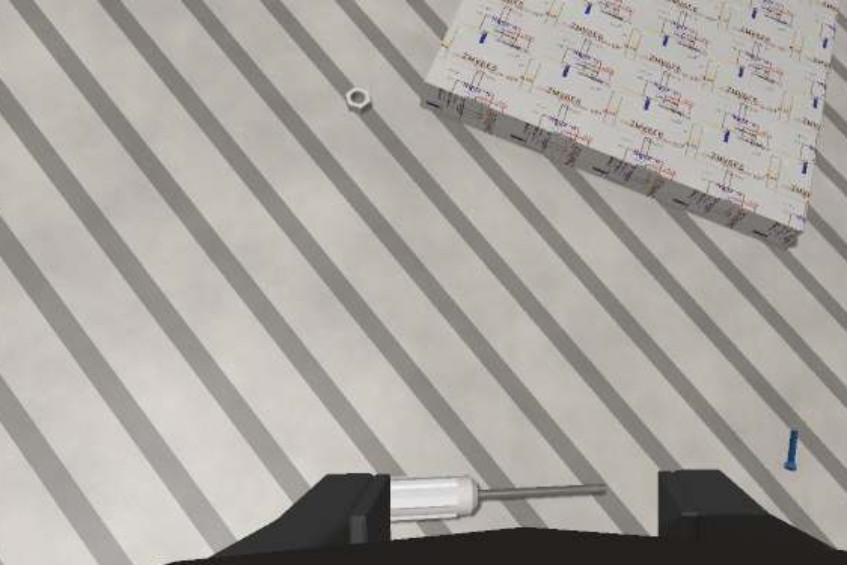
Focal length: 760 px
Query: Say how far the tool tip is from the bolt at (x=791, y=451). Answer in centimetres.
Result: 33.1 cm
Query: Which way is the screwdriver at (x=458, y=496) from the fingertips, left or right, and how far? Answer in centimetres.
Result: left: 3.0 cm
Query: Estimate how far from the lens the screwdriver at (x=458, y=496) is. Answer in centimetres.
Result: 35.7 cm
